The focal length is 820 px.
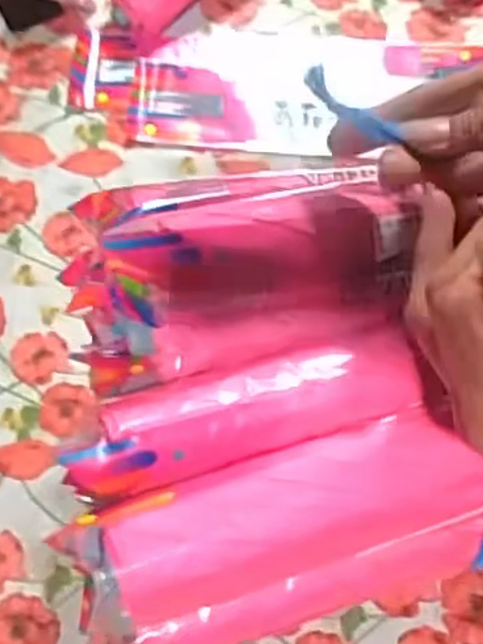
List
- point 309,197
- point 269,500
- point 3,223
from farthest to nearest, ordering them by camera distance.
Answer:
point 3,223 → point 309,197 → point 269,500

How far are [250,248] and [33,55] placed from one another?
38.8cm

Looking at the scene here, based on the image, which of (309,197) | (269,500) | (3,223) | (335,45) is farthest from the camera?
(335,45)

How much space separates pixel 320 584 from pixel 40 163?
388mm

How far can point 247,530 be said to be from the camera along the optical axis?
1.097 feet

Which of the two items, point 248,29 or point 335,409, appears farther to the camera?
point 248,29

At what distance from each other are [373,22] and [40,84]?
0.913 feet

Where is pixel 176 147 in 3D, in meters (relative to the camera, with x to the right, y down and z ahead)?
(-0.049, -0.132, 0.618)

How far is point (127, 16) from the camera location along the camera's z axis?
63.8 centimetres

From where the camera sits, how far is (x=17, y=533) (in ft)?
1.634

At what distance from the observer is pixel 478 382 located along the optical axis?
0.274 m

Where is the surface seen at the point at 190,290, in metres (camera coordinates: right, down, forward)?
(-0.021, -0.013, 0.342)

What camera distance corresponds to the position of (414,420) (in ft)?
1.196

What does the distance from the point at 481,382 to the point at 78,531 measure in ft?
0.544

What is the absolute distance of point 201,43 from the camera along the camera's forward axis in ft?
2.154

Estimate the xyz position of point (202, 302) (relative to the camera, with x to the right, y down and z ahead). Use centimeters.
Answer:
(-1.7, -0.9, 34.9)

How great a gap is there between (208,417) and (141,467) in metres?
0.034

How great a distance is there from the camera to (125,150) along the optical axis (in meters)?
0.615

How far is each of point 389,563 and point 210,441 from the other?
4.03 inches

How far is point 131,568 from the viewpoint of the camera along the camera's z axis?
325 millimetres

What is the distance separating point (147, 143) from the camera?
616 mm

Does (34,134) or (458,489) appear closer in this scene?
(458,489)

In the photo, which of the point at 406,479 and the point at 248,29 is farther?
the point at 248,29
